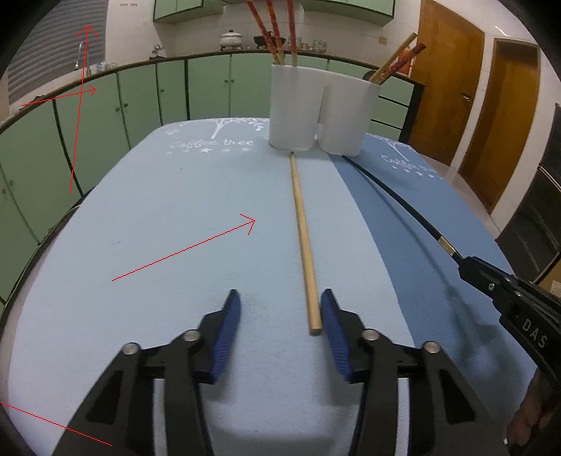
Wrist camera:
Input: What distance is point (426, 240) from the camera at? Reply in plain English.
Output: It's 0.182m away.
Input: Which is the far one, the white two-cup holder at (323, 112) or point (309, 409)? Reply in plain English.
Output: The farther one is the white two-cup holder at (323, 112).
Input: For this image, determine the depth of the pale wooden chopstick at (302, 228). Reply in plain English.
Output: Approximately 0.170m.
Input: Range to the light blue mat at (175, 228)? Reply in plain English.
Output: Estimated at 0.163m.
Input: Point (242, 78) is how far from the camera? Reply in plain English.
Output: It's roughly 1.465m from the lens.
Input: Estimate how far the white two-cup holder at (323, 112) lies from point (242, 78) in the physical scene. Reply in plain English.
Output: About 1.756m.
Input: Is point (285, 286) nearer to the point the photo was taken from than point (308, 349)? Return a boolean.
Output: false
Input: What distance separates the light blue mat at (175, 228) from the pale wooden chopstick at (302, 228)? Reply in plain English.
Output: I'd say 0.104m.
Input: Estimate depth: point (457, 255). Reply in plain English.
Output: Roughly 0.130m from the viewpoint.
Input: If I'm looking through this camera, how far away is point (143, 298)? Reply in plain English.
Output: I'd estimate 0.116m.
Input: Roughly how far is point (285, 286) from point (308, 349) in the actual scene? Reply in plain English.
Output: About 0.043m apart.
